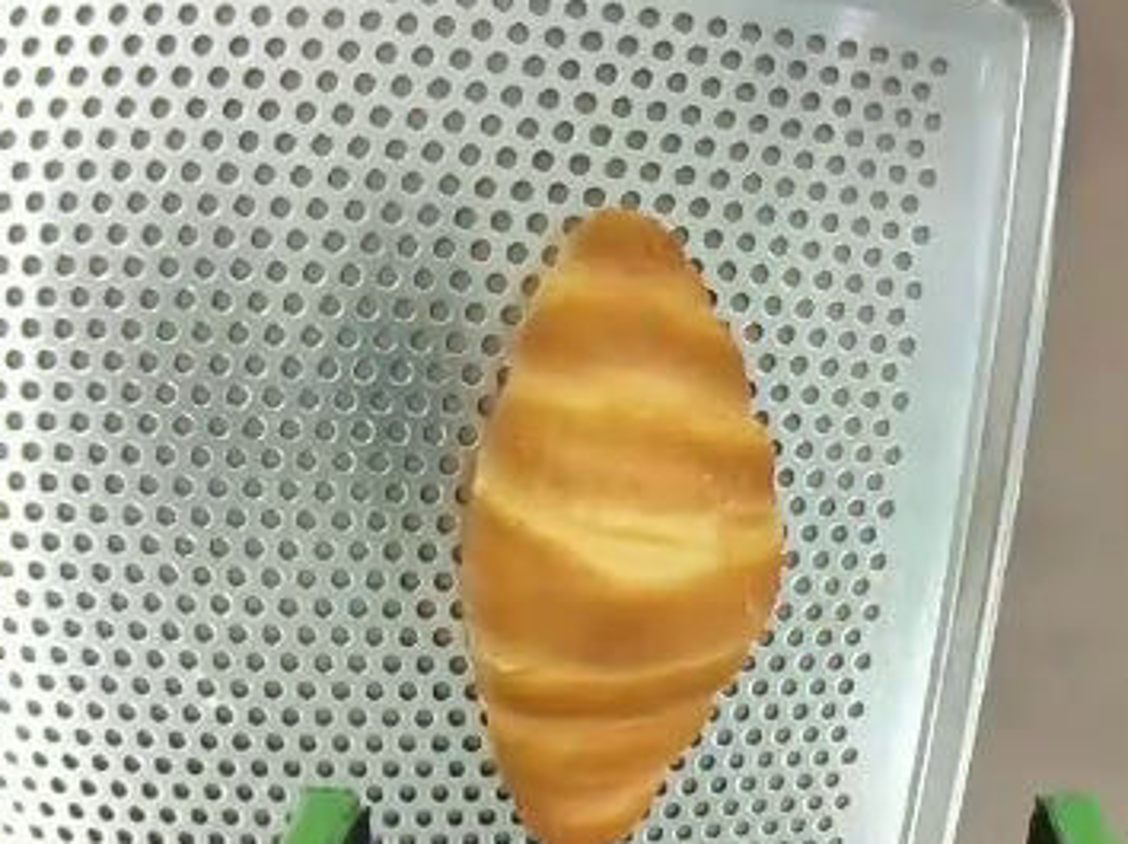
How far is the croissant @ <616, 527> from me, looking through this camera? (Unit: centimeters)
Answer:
Somewhere near 22.2 cm.
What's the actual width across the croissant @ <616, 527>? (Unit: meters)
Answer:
0.067 m wide.
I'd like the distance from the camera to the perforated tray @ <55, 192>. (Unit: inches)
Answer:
Depth: 8.7 in.
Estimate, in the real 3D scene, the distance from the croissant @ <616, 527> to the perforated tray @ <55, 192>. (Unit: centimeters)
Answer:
Best guess: 14.4 cm.
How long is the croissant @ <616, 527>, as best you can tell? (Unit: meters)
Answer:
close to 0.141 m
